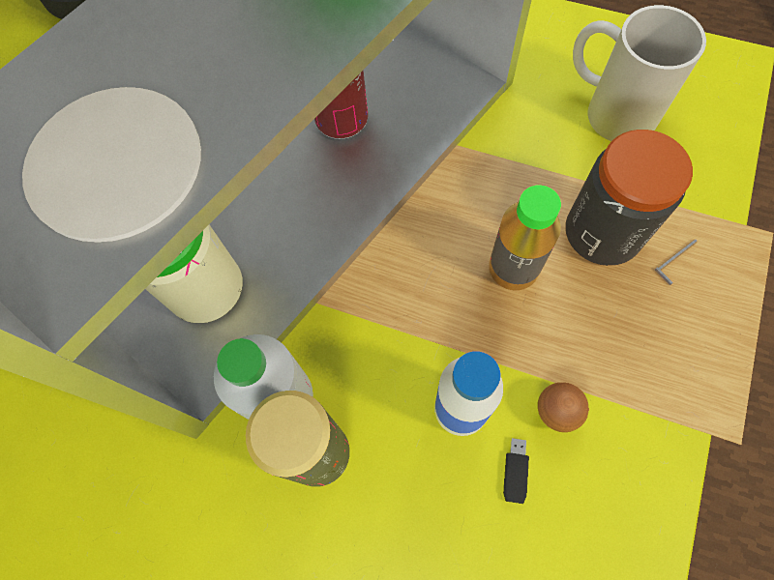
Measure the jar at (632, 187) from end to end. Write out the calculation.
Physical size ≈ 12.2 cm
Opposite edges: (577, 251), (674, 139)
Size in the image = √((674 − 577)² + (251 − 139)²) = 148 px
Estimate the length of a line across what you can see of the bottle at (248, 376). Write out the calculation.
Physical size ≈ 5.8 cm
Opposite edges: (215, 388), (294, 360)
Size in the image = √((294 − 215)² + (388 − 360)²) = 84 px
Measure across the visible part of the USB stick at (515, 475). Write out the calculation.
Physical size ≈ 4.8 cm
Opposite edges: (514, 502), (518, 439)
Size in the image = √((518 − 514)² + (502 − 439)²) = 63 px
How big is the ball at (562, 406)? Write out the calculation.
Physical size ≈ 3.8 cm
Opposite edges: (545, 389), (581, 425)
Size in the image = √((581 − 545)² + (425 − 389)²) = 51 px
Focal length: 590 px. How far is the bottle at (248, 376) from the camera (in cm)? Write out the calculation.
Distance from the camera = focal length × physical size ÷ size in the image = 590 × 5.8 ÷ 84 = 40.7 cm
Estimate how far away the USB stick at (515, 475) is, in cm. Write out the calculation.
Distance from the camera = focal length × physical size ÷ size in the image = 590 × 4.8 ÷ 63 = 45.0 cm
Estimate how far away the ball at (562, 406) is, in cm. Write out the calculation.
Distance from the camera = focal length × physical size ÷ size in the image = 590 × 3.8 ÷ 51 = 44.0 cm
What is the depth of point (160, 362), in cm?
50.9
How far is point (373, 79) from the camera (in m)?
0.607
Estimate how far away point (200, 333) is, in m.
0.516
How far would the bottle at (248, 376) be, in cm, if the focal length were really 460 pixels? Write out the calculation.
Distance from the camera = focal length × physical size ÷ size in the image = 460 × 5.8 ÷ 84 = 31.8 cm
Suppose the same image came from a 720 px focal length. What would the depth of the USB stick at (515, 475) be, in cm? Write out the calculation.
Distance from the camera = focal length × physical size ÷ size in the image = 720 × 4.8 ÷ 63 = 54.9 cm
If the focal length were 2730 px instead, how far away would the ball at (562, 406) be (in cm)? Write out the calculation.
Distance from the camera = focal length × physical size ÷ size in the image = 2730 × 3.8 ÷ 51 = 203.4 cm
